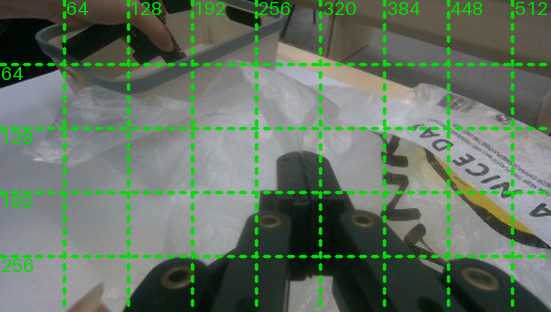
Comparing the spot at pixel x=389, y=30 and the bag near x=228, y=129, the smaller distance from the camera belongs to the bag near x=228, y=129.
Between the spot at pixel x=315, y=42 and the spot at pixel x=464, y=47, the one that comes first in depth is the spot at pixel x=464, y=47.
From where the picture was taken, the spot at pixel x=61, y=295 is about 208 mm away.
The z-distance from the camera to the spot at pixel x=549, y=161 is 225 mm.
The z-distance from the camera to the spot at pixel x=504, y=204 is 224 mm.
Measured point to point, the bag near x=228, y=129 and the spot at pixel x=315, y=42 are 2095 mm apart.
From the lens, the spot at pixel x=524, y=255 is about 223 mm away.
